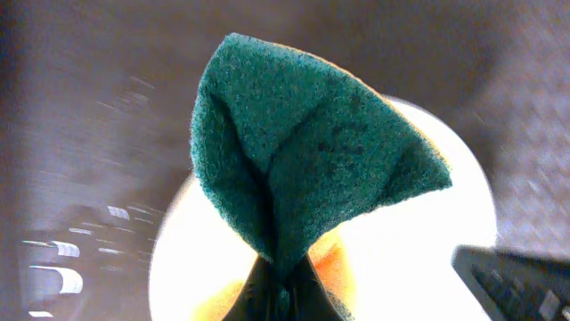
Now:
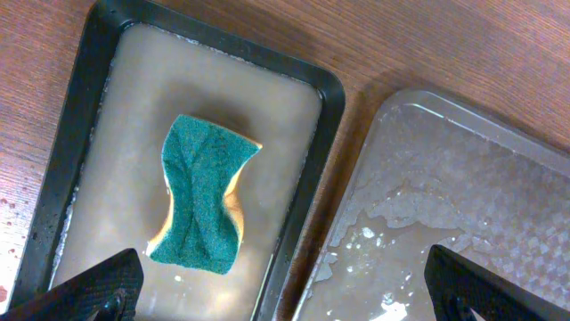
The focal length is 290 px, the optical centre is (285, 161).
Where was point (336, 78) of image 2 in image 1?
out of view
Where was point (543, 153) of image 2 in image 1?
out of view
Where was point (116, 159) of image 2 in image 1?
out of view
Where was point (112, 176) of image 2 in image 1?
out of view
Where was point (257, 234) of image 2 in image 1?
out of view
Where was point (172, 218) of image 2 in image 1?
out of view
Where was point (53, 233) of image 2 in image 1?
out of view
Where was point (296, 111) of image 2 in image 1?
out of view
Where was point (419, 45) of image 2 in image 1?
out of view
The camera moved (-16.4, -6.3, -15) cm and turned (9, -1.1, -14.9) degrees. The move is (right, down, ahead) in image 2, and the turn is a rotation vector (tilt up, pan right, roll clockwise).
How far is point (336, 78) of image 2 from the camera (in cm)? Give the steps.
Match in image 1: out of view, so can't triangulate
Depth ≈ 21.8 cm
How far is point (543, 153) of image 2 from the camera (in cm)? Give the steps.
Match in image 1: out of view, so can't triangulate
Depth ≈ 30.9 cm
